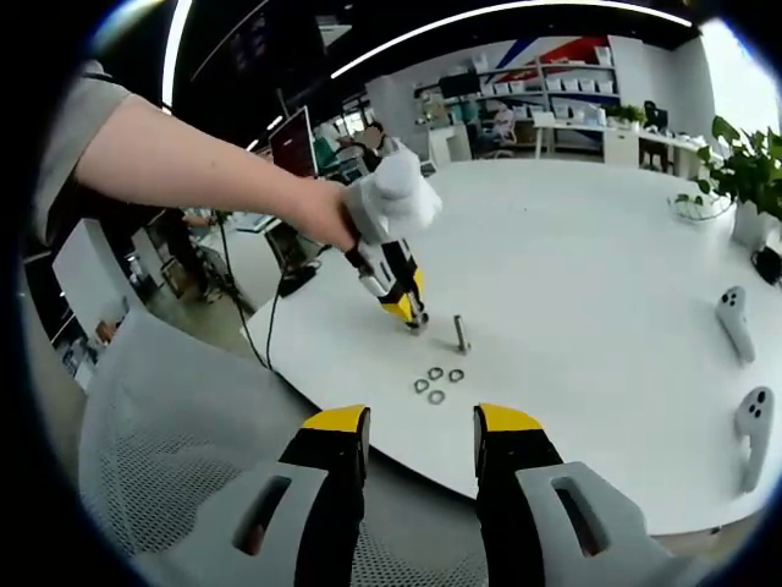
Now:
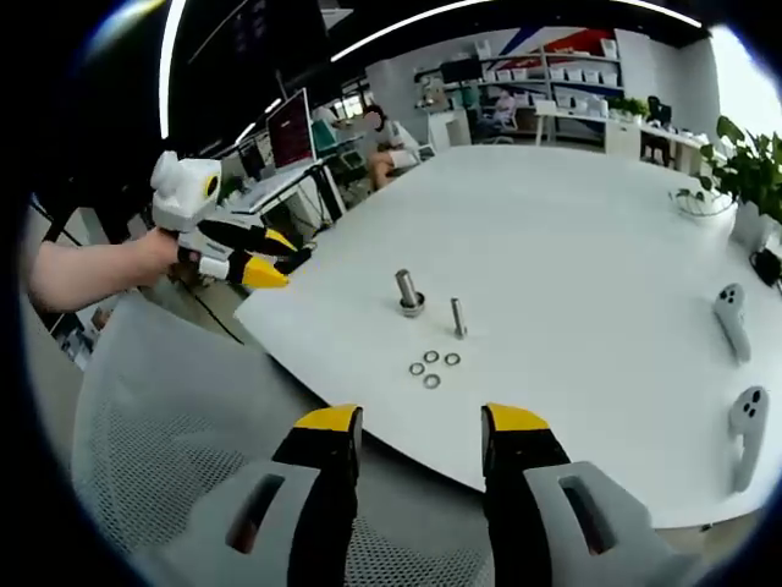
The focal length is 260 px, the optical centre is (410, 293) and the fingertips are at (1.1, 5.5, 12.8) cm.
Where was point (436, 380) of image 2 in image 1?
[440, 396]
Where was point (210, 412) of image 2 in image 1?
[217, 427]
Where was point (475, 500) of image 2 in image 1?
[473, 509]
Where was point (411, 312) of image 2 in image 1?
[415, 330]
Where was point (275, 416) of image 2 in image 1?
[282, 433]
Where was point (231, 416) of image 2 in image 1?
[238, 431]
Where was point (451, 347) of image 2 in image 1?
[455, 364]
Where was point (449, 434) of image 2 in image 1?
[452, 449]
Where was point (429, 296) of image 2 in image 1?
[432, 314]
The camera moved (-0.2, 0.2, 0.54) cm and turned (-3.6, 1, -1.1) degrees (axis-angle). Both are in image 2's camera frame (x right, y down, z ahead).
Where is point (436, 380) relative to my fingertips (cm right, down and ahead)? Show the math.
In image 1: (440, 396)
Lens distortion: small
With the camera's turn undone = (440, 396) rotated by (3.6, -1, 1.1) degrees = (433, 378)
Shift in x = 433 - 436 = -3 px, too small to triangulate
Depth by eye ≈ 27.9 cm
Right of the camera ≈ 2.9 cm
Down from the camera ≈ 9.7 cm
From the fingertips = (right, down, depth) - fingertips = (2.9, 9.7, 27.9) - (1.1, 5.5, 12.8) = (1.8, 4.2, 15.1) cm
Between the fingers? no
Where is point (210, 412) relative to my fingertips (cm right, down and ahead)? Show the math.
In image 1: (217, 427)
Lens distortion: too large to triangulate
Depth by eye ≈ 19.7 cm
Right of the camera ≈ -21.8 cm
Down from the camera ≈ 13.0 cm
From the fingertips = (right, down, depth) - fingertips = (-21.8, 13.0, 19.7) - (1.1, 5.5, 12.8) = (-22.9, 7.5, 6.9) cm
Between the fingers? no
